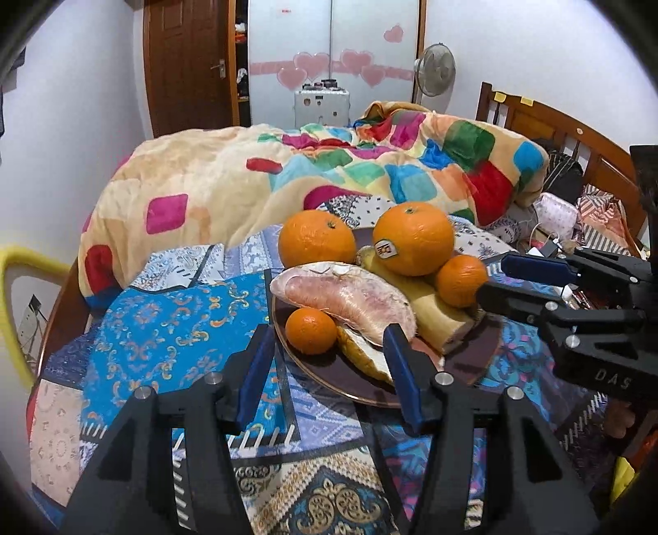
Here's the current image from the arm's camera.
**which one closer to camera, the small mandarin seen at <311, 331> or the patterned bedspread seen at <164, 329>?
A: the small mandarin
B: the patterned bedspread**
A: the small mandarin

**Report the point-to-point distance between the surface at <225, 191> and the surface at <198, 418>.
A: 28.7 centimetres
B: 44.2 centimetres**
B: 44.2 centimetres

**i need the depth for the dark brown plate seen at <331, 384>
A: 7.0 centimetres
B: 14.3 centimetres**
B: 14.3 centimetres

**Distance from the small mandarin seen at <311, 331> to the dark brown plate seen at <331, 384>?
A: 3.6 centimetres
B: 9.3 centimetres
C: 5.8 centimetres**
A: 3.6 centimetres

